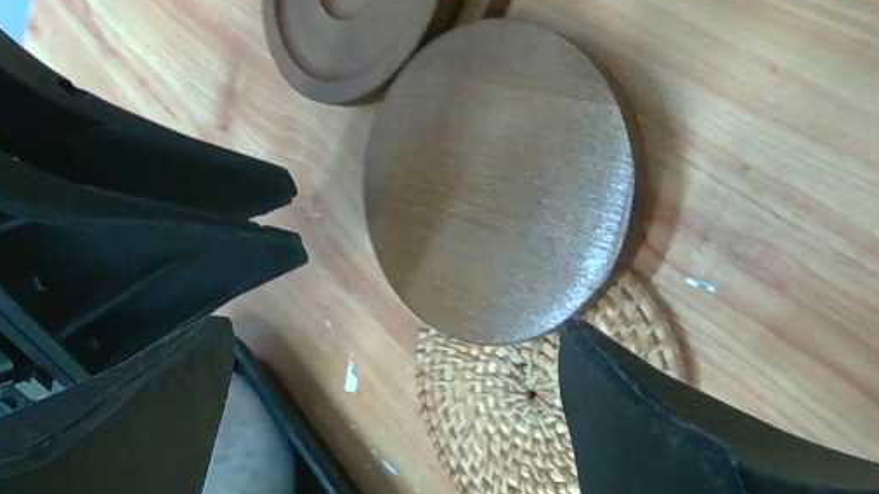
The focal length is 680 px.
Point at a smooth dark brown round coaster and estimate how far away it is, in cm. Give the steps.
Pixel: (501, 158)
Endpoints: (499, 19), (499, 342)
Size in pixels = 342 - 19 = 323 px
Actual size ≈ 10.6 cm
Distance = focal length × actual size / size in pixels = 680 × 10.6 / 323 = 22.3 cm
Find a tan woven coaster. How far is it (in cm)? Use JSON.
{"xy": [489, 401], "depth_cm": 25.0}
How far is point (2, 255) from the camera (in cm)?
18.3
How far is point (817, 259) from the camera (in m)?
0.179
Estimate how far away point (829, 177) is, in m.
0.177
